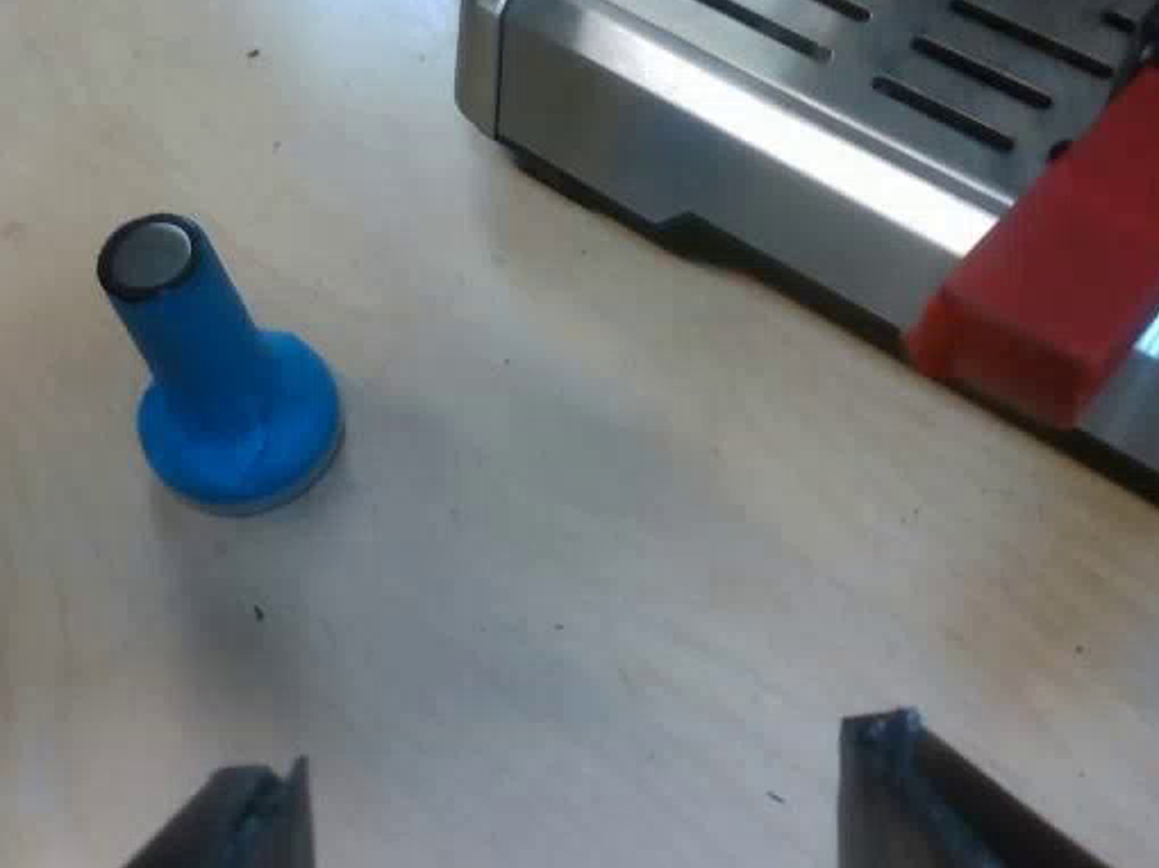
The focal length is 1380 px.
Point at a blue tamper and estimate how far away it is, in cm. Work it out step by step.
Location: (223, 391)
Endpoints: (188, 218), (263, 509)
Apparent size = √((263 - 188)² + (509 - 218)²) = 301 px
Actual size ≈ 7.4 cm
Depth = focal length · actual size / apparent size = 1380 · 7.4 / 301 = 33.9 cm
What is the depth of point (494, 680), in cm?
32.2
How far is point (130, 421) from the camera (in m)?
0.37
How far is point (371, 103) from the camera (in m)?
0.42
